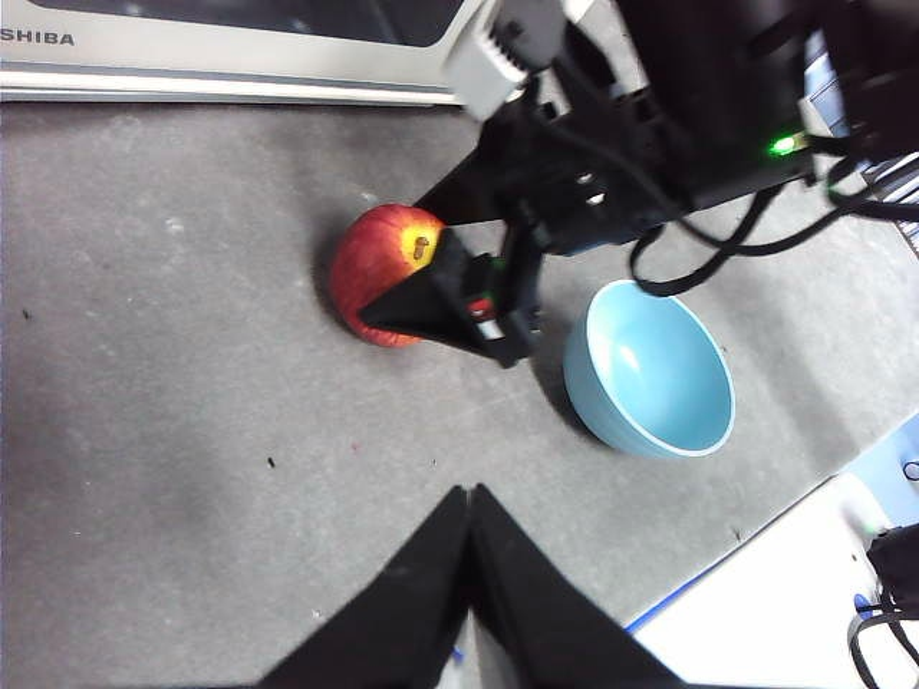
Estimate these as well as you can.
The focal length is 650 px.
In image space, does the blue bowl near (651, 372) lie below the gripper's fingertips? no
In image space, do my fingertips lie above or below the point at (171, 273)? below
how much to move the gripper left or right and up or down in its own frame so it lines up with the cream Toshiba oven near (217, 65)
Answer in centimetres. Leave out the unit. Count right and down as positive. -13.8, -8.9
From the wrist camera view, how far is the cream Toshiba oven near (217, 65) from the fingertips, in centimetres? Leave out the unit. 32.5
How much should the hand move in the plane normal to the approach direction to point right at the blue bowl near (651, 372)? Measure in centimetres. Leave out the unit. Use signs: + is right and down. +12.9, +11.1
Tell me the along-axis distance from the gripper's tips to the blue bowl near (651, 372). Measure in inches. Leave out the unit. 12.9
